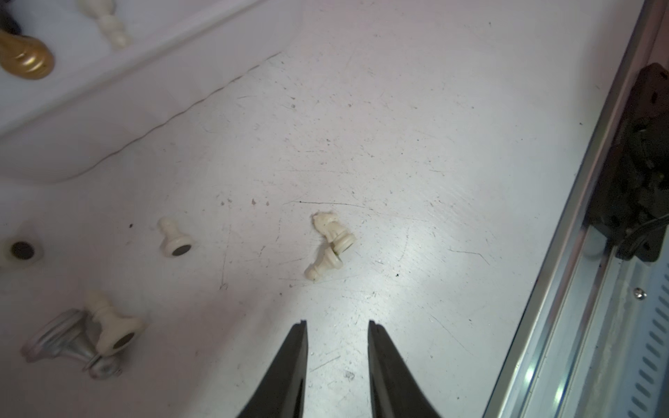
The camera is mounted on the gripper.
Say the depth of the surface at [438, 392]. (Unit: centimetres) 16.6
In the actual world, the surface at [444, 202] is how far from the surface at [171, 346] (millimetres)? 211
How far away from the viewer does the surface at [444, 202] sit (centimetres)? 19.0
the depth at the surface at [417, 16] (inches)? 8.4
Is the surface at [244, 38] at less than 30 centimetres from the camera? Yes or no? Yes.
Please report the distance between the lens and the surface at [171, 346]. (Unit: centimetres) 14.2
